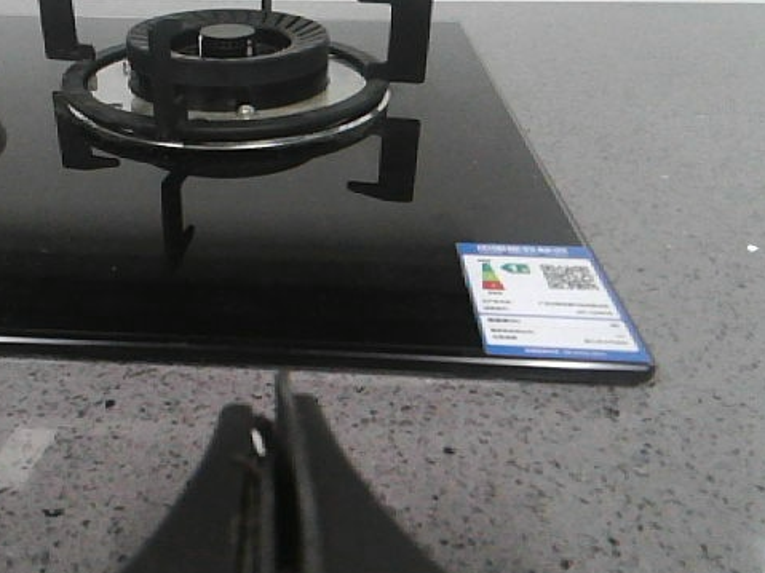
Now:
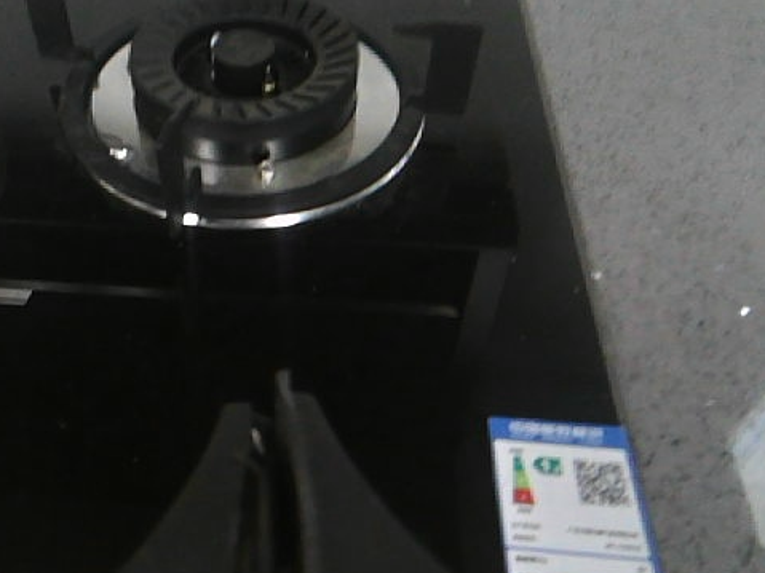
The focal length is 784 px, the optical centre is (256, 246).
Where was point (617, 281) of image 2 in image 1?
[573, 184]
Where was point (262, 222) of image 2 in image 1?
[243, 144]
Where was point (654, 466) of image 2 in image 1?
[621, 283]
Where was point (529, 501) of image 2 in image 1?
[499, 288]
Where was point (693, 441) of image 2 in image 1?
[657, 268]
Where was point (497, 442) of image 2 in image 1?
[465, 256]
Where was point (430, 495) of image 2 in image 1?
[402, 287]
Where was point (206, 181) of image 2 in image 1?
[192, 115]
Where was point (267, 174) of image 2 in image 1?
[248, 112]
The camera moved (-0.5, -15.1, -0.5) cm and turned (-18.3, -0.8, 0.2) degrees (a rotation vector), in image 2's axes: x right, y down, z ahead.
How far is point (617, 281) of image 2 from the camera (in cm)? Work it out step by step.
Same point in image 1: (573, 184)
Lens distortion: small
Without the rotation = (573, 184) rotated by (18.3, 0.8, -0.2) degrees = (612, -86)
Shift in y = -86 - 281 = -367 px
Pixels from centre = -86 - 246 = -332 px
Depth = (focal length · move down - pixels from centre · move ahead) / shift = (784 · (-15.1) - (-332) · (-0.5)) / (-367) = (-11838.4 - 166) / (-367) = -12004.4 / (-367) = 32.7 cm
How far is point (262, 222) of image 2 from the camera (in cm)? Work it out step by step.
Same point in image 1: (243, 144)
Lens distortion: small
Without the rotation = (243, 144) rotated by (18.3, 0.8, -0.2) degrees = (252, -131)
Shift in y = -131 - 222 = -353 px
Pixels from centre = -131 - 246 = -377 px
Depth = (focal length · move down - pixels from centre · move ahead) / shift = (784 · (-15.1) - (-377) · (-0.5)) / (-353) = (-11838.4 - 188.5) / (-353) = -12026.9 / (-353) = 34.1 cm
